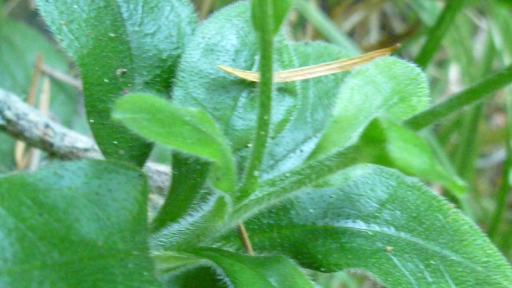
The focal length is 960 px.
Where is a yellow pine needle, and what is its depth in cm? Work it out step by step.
Pixel: (312, 69)
Edges: (221, 69), (398, 46)
Size in the image = √((398 − 221)² + (69 − 46)²) = 178 px
Real size ≈ 4.5 cm
Distance from the camera = focal length × real size ÷ size in the image = 960 × 4.5 ÷ 178 = 24.3 cm
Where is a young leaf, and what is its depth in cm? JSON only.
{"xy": [398, 245], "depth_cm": 22.3}
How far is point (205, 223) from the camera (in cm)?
21.4
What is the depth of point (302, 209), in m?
0.23
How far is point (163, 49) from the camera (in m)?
0.23
